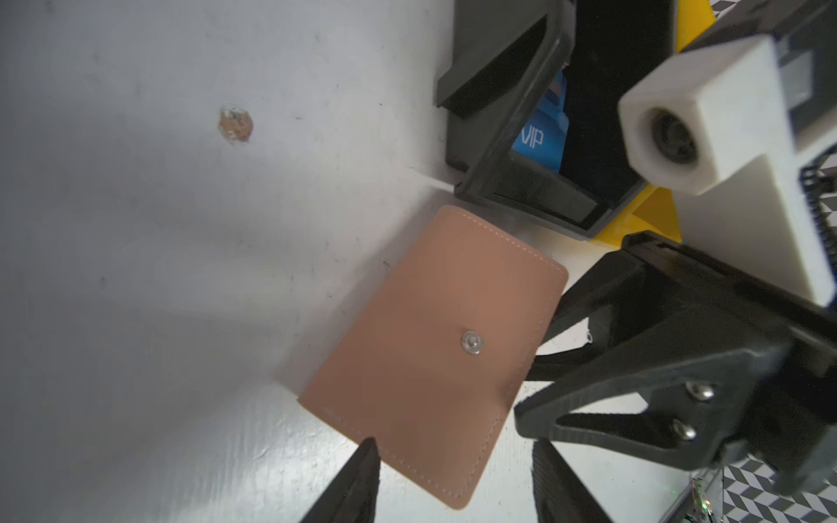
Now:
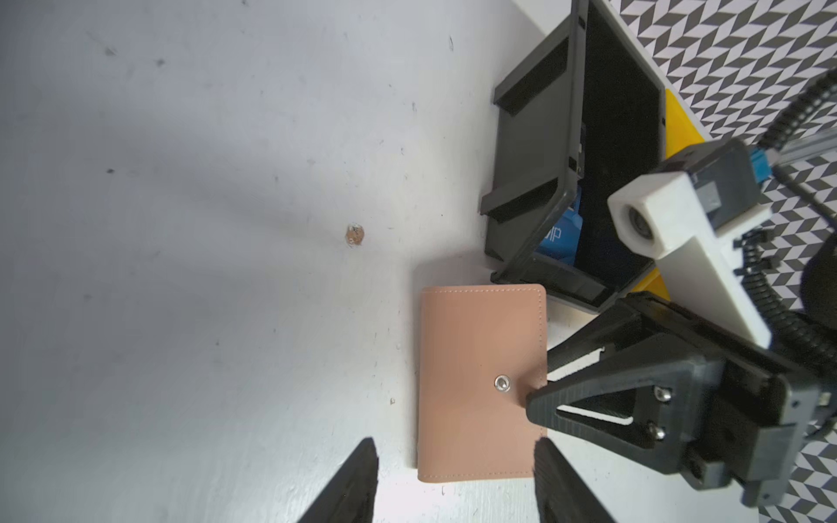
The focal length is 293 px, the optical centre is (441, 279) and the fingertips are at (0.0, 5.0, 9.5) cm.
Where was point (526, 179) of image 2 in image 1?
[499, 37]
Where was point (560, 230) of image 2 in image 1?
[542, 133]
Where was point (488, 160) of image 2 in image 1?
[443, 23]
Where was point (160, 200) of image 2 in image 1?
out of view
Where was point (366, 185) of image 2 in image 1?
[249, 44]
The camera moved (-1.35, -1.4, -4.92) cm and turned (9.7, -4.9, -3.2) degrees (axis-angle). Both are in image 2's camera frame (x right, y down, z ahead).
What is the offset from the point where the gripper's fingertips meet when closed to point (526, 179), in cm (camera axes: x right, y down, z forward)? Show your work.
Same point in image 1: (499, 37)
Lens distortion: small
Corrected for the turn = (499, 37) rotated by (-9.7, 4.9, 3.2) degrees = (529, 111)
Disparity in y = 111 − 179 = -68 px
Pixels from centre = 111 − 279 = -168 px
Depth = (focal length × move down − pixels from centre × move ahead) / disparity = (293 × (-1.4) − (-168) × (-4.92)) / (-68) = (-410.2 − 826.56) / (-68) = -1236.76 / (-68) = 18.2 cm
Right of the camera ≈ 5.3 cm
Down from the camera ≈ -5.8 cm
Offset = (right, down, depth) − fingertips = (5.3, -5.8, 18.2) − (0.0, 5.0, 9.5) = (5.3, -10.8, 8.7) cm
Between the fingers? no
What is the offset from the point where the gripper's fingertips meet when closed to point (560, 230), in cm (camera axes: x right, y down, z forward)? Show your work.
Same point in image 1: (542, 133)
Lens distortion: small, but non-square pixels can throw off triangulation
Depth ≈ 24.6 cm
Right of the camera ≈ 10.0 cm
Down from the camera ≈ -3.9 cm
Offset = (right, down, depth) − fingertips = (10.0, -3.9, 24.6) − (0.0, 5.0, 9.5) = (10.0, -8.9, 15.1) cm
Between the fingers? no
